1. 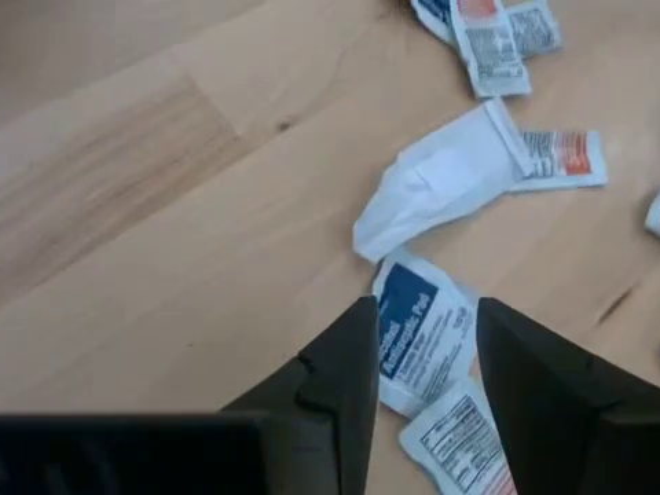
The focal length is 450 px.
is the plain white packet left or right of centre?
Right
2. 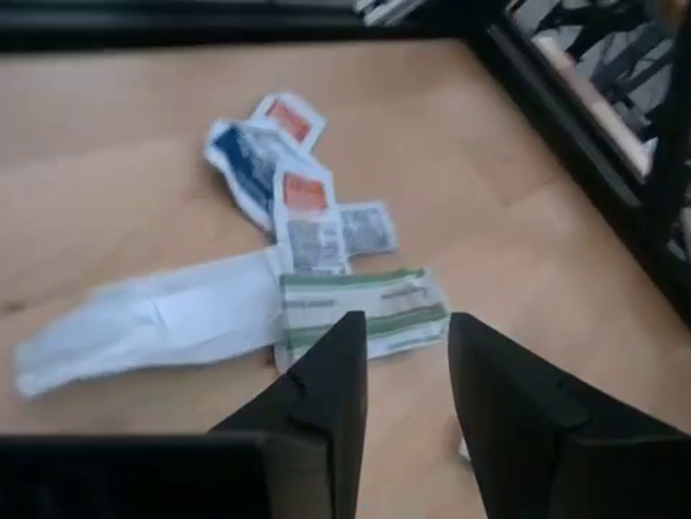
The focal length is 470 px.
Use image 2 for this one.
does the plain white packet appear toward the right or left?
Left
